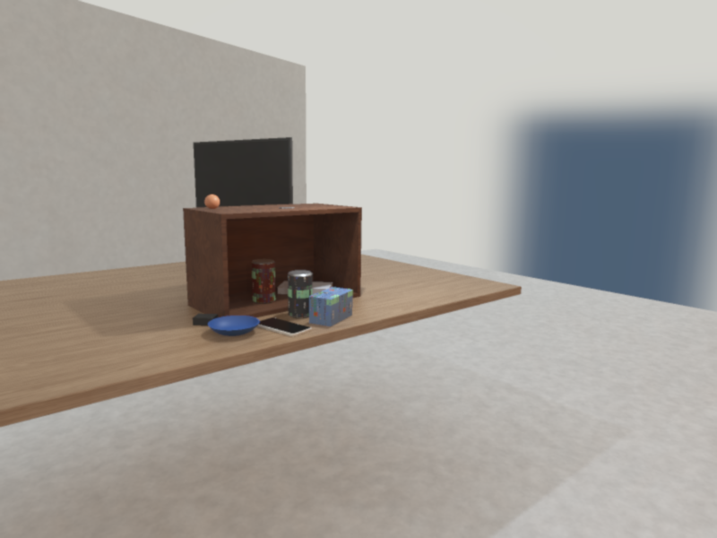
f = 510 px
Hey, which is nearer the camera, the block at (203, 318) or the spot at pixel (548, 434)? Reply in plain English. The block at (203, 318) sits closer.
What's the z-distance of the phone at (283, 326) from the camera, in meters? Reply in plain English. That's 1.27 metres.
distance from camera to the bowl at (233, 325), in meters? Reply in plain English. The camera is 1.28 metres from the bowl at (233, 325).
